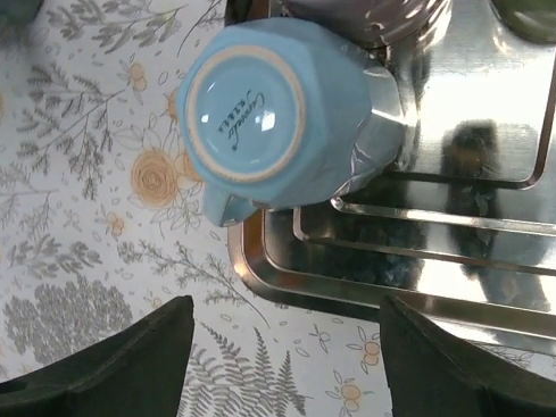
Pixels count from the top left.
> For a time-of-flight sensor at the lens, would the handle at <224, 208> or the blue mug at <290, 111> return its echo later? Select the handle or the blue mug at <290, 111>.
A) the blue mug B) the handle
B) the handle
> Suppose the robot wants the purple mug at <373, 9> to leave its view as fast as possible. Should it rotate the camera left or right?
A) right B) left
B) left
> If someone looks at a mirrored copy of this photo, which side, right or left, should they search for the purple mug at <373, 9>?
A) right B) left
B) left
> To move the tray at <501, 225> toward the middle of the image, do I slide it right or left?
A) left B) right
A) left
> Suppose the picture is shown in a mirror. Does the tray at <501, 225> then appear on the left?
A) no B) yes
B) yes
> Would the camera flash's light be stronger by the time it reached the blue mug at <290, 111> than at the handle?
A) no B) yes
B) yes
